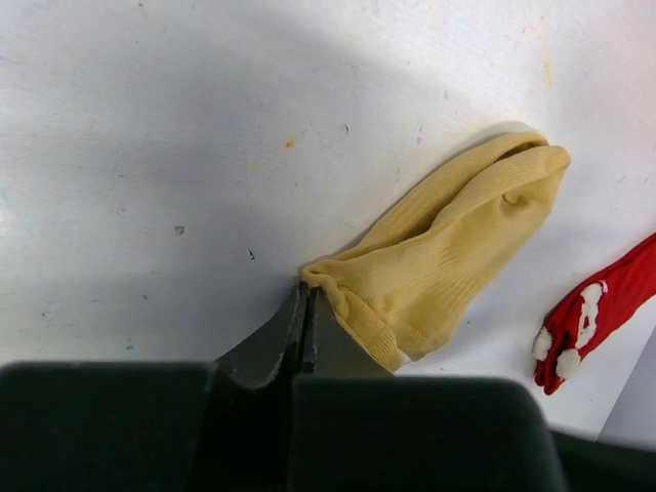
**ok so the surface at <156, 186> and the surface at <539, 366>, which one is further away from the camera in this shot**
surface at <539, 366>

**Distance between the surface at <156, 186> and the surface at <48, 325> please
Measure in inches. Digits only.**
1.9

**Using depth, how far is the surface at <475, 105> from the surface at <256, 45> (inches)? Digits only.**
4.0

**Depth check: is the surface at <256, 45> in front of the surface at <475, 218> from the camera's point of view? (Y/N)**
Y

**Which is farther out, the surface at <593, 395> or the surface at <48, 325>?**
surface at <593, 395>

